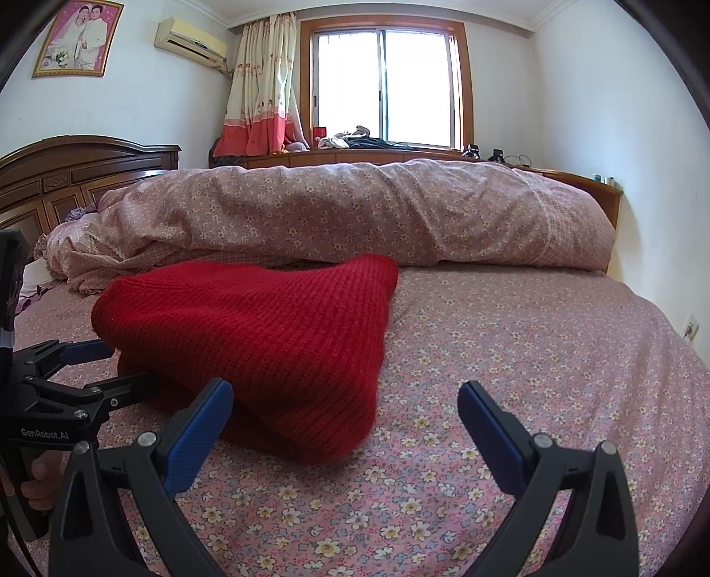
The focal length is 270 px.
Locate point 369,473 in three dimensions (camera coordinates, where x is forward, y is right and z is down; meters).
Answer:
(0.139, 0.016, 0.101)

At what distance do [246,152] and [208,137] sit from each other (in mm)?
441

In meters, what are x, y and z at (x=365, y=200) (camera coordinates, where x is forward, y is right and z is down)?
(0.366, 0.032, -0.146)

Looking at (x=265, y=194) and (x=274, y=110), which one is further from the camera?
(x=274, y=110)

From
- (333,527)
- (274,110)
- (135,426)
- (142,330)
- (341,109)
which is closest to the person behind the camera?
(333,527)

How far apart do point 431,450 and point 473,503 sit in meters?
0.048

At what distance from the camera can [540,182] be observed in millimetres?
474

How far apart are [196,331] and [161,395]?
8.1 centimetres

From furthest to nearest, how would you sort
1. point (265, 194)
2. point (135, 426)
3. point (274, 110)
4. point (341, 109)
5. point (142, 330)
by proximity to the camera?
point (341, 109), point (274, 110), point (265, 194), point (135, 426), point (142, 330)

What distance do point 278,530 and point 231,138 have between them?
265.3 cm

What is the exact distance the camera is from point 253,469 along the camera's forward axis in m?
0.140

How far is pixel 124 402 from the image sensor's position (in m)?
0.112

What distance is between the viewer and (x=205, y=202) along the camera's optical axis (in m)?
0.370

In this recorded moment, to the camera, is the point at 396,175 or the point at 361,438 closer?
the point at 361,438

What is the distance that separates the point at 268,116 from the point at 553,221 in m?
2.338

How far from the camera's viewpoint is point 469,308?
0.986 feet

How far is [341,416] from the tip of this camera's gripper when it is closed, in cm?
1.9

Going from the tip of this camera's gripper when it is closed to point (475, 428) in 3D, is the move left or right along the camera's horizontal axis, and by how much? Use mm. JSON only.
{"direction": "right", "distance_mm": 49}

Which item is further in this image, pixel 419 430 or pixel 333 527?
pixel 419 430

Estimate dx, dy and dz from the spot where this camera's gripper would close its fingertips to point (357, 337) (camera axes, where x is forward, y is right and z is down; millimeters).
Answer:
(23, 7, -18)

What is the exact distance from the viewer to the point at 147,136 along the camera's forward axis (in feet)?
4.049

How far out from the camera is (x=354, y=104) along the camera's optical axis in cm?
209.4

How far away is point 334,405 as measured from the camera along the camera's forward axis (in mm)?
123

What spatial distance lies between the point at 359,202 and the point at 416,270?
0.134 meters

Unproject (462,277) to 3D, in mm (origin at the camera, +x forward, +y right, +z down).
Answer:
(378, 179, -39)

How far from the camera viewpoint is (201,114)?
5.612 ft

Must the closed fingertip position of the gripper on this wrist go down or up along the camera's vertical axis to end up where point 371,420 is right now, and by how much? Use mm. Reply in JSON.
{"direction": "down", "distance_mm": 26}
